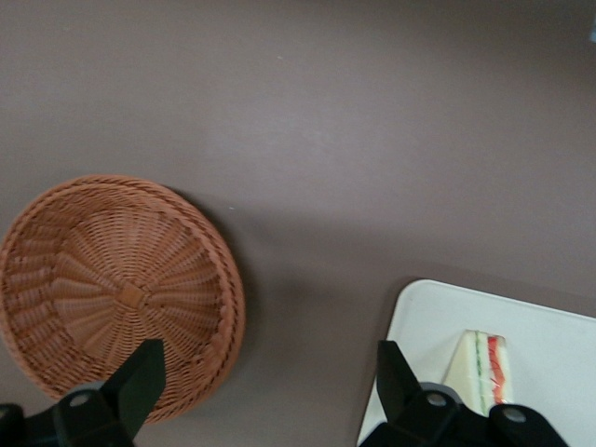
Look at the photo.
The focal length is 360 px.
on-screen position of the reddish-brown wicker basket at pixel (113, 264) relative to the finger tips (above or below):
above
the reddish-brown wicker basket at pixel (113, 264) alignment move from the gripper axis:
left by 21.7 cm, then down by 3.9 cm
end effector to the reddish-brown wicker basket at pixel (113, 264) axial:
27.8 cm
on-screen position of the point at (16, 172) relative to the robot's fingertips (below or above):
above
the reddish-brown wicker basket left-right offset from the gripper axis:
left by 21.7 cm
